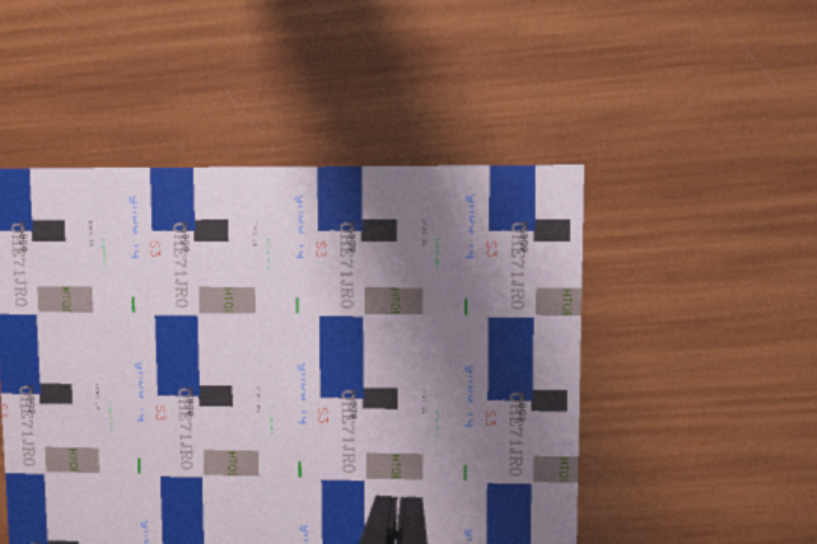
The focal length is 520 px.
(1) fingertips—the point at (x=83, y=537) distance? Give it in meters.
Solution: 0.21 meters, roughly.
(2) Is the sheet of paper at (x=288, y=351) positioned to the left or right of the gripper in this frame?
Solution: Left for the sheet of paper at (x=288, y=351).
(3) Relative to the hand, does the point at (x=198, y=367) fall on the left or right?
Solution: Left.
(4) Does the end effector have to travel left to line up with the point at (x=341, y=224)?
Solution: yes
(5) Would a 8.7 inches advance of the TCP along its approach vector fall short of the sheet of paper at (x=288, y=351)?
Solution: no
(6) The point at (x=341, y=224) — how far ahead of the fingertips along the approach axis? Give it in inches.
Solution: Close to 4 inches.
